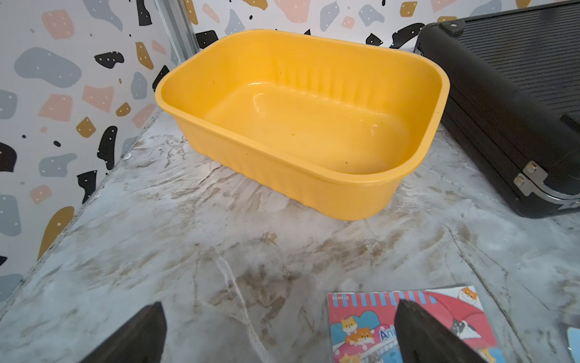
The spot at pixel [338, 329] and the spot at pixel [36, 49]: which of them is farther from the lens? spot at pixel [36, 49]
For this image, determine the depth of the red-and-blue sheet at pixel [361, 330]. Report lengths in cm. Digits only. 15.5
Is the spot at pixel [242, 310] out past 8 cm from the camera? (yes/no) yes
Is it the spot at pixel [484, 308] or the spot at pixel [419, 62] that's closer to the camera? spot at pixel [484, 308]
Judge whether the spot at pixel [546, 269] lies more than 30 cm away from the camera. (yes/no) no
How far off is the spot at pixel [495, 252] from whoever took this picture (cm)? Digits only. 17.8
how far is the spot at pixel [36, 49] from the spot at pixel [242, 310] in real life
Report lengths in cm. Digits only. 32.1
